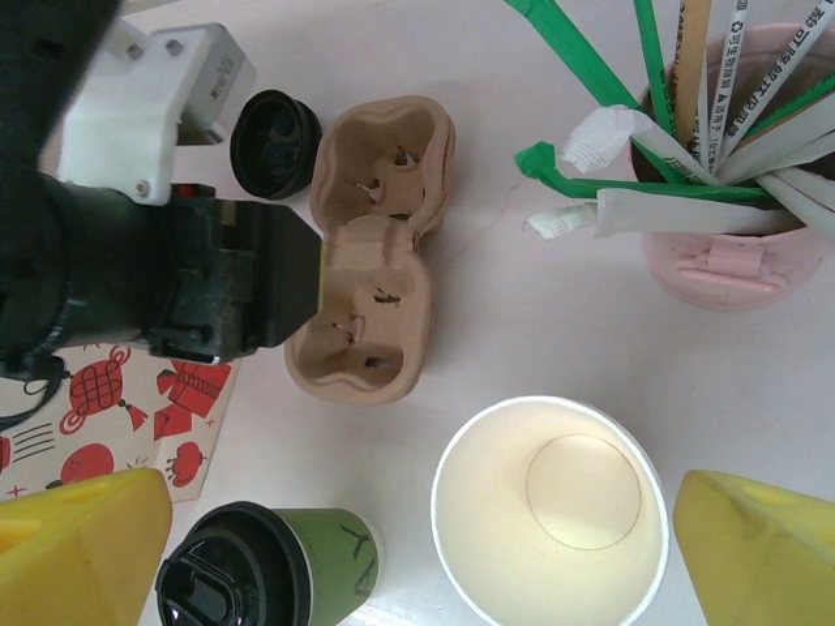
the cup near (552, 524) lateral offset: Right 7.4 centimetres.
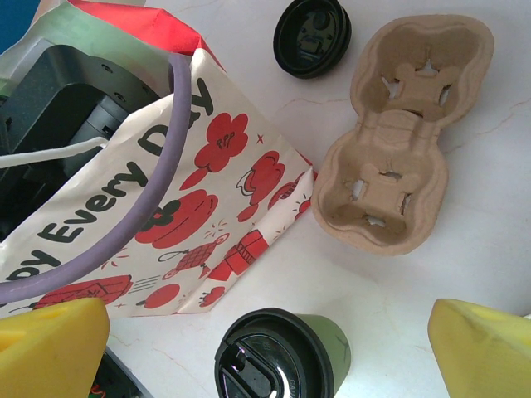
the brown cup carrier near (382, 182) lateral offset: Right 11.2 centimetres.
